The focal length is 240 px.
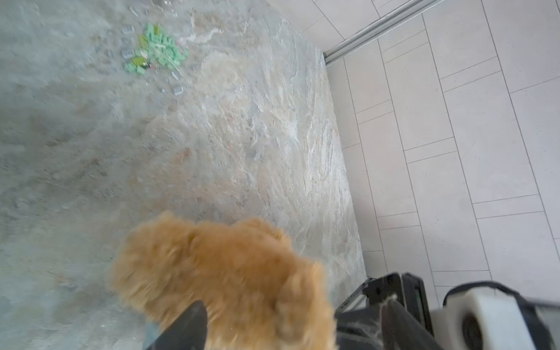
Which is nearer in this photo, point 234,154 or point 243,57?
point 234,154

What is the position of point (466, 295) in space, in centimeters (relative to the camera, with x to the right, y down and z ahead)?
(10.5, 6.3, 12.8)

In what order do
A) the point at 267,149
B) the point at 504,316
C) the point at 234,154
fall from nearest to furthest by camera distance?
the point at 504,316 → the point at 234,154 → the point at 267,149

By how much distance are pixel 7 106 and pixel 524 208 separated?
90.5 cm

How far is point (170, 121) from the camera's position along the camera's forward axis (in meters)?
0.33

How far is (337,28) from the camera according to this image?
759mm

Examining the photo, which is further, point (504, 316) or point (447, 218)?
point (447, 218)

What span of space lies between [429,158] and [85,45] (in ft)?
2.53

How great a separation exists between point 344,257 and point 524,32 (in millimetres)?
690

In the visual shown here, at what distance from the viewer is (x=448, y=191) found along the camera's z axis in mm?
648

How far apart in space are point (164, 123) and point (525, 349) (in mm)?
368

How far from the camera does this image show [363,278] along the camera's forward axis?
2.286 feet

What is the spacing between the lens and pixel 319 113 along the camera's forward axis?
69.2cm

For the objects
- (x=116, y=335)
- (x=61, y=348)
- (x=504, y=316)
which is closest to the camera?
(x=504, y=316)

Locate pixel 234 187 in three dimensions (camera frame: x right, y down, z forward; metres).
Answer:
(-0.073, 0.019, 0.390)

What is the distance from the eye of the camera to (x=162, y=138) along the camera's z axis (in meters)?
0.32

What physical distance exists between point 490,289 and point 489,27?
77.0 centimetres

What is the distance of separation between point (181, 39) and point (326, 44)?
58.8 cm

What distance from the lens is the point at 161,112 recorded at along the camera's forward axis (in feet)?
1.06

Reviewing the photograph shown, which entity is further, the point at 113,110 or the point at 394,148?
the point at 394,148

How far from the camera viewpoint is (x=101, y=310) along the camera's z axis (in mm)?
235

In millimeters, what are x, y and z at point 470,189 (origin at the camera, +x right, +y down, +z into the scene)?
(514, 38, 618)

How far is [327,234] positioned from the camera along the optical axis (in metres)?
0.59
